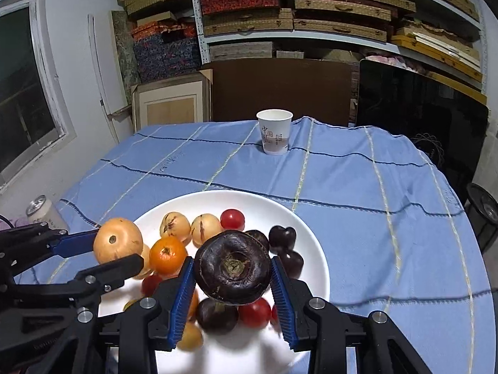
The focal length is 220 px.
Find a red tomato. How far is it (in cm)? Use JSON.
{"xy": [232, 219], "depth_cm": 27.3}
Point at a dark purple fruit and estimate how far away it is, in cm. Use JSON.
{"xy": [217, 318], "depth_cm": 18.2}
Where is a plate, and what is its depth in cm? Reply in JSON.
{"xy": [241, 362], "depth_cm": 16.4}
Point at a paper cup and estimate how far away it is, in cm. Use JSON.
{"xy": [274, 122], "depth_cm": 39.0}
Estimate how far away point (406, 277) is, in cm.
19.9
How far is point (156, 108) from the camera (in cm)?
133.5
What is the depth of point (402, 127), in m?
0.873
